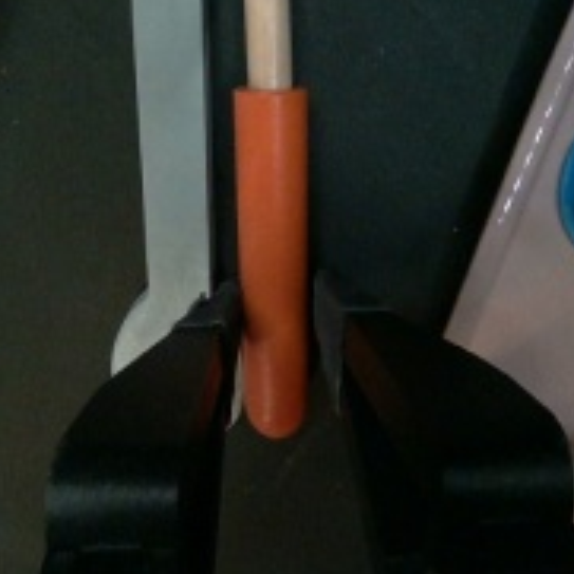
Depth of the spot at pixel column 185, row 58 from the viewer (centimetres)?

About 12.8cm.

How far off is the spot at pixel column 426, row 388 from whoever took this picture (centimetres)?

About 8.7cm.

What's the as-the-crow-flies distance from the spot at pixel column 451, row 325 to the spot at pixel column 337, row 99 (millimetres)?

About 58mm.

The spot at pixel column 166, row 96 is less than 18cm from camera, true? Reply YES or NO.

YES.

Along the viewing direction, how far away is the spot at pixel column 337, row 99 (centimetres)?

About 13.4cm.

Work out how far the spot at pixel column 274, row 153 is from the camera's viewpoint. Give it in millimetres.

About 125mm.

